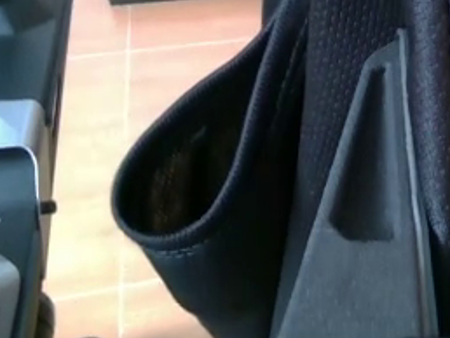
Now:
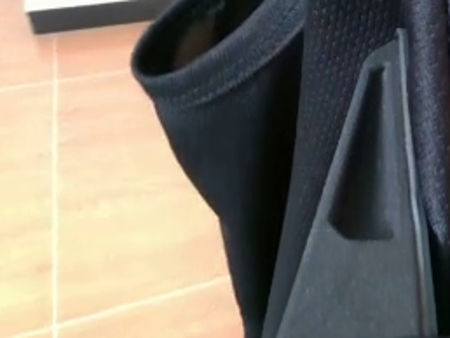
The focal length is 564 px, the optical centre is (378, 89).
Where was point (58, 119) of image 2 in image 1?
[130, 88]
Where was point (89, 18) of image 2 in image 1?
out of view
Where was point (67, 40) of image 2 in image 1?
[141, 12]
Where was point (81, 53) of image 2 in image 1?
[153, 25]
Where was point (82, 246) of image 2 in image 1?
hidden
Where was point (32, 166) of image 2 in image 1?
[105, 132]
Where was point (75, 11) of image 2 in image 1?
out of view
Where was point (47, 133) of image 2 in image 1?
[120, 101]
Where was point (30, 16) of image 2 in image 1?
out of view
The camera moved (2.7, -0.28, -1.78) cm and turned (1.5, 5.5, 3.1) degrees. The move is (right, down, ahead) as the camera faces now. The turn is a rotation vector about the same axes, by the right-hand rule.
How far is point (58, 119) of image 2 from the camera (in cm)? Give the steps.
Same point in image 1: (130, 88)
Lens distortion: small
Without the rotation = (130, 88) rotated by (-1.5, -5.5, -3.1) degrees = (63, 119)
Disparity in x = 63 - 58 = 5 px, too small to triangulate
Estimated depth ~ 145.4 cm
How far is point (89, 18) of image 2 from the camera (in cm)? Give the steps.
Same point in image 1: out of view, so can't triangulate
Estimated depth ~ 173.9 cm
